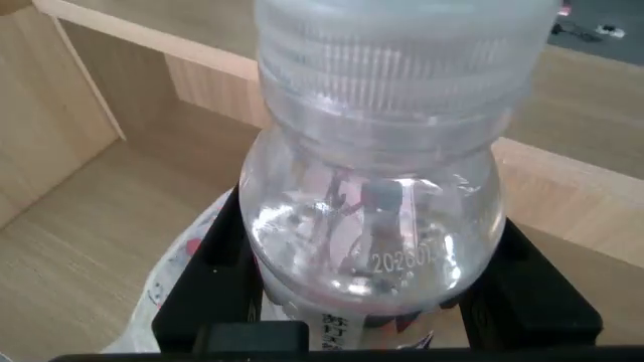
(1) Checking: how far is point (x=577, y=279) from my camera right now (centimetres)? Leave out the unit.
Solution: 47.7
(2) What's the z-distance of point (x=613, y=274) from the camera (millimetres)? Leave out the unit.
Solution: 485
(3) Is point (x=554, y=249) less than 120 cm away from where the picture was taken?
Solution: yes
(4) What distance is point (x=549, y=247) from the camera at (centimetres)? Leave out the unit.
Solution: 50.7
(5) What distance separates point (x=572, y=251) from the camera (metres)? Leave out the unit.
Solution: 0.504
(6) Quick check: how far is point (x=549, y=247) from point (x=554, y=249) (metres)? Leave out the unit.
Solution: 0.008
